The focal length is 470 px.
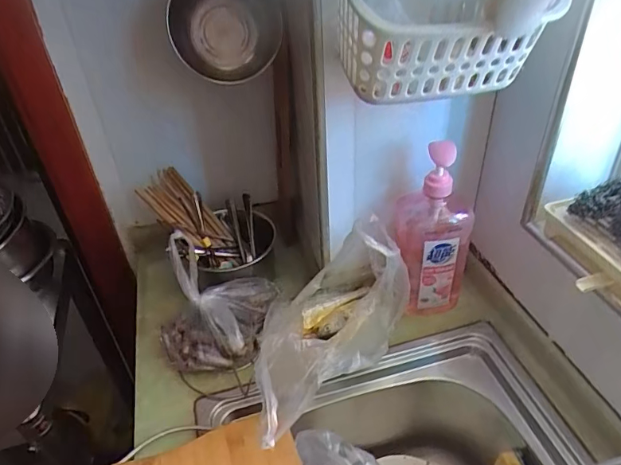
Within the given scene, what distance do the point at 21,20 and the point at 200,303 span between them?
421 mm

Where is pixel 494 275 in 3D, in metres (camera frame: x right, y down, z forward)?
(0.285, 0.066, 0.732)

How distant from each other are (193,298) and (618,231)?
0.515 metres

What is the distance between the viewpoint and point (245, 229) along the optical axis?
0.846 meters

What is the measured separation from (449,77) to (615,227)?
0.251m

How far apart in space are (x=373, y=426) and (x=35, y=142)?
686 mm

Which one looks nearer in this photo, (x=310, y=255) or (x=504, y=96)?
(x=504, y=96)

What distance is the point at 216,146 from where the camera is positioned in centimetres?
95.8

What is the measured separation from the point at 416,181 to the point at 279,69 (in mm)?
254

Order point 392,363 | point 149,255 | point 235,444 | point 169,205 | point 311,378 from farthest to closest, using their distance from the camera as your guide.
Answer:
point 149,255 > point 169,205 > point 392,363 > point 235,444 > point 311,378

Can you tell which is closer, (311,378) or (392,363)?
(311,378)

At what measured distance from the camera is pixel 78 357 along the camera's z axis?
3.678 ft

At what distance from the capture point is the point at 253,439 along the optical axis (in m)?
0.561

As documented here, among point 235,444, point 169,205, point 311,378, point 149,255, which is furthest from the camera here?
point 149,255

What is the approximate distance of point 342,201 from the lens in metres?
0.682

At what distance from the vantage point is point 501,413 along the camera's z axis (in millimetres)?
660

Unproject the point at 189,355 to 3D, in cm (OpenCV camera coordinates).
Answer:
(-16.3, 16.6, 63.8)

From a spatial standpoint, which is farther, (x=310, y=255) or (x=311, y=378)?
(x=310, y=255)

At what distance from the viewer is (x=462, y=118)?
24.10 inches

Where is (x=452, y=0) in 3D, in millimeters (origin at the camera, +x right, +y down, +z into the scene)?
(160, -261, 532)

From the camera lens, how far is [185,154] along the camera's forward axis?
1004mm

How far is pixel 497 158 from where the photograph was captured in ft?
2.155

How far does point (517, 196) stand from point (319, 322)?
341 mm
